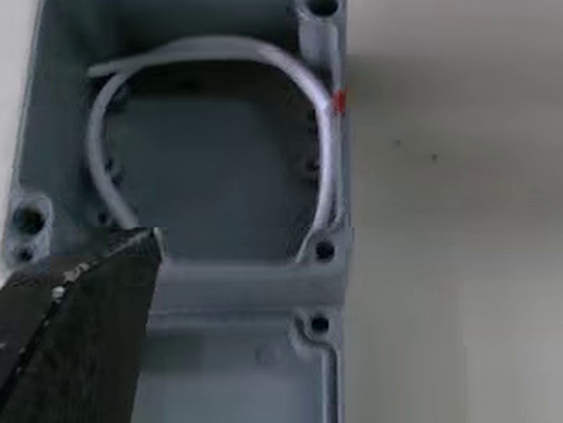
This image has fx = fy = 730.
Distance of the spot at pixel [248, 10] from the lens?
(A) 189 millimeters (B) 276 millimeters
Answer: (A) 189 millimeters
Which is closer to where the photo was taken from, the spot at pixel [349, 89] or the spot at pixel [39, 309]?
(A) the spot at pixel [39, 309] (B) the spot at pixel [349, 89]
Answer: (A) the spot at pixel [39, 309]
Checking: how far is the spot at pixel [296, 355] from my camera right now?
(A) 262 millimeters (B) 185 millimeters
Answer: (B) 185 millimeters
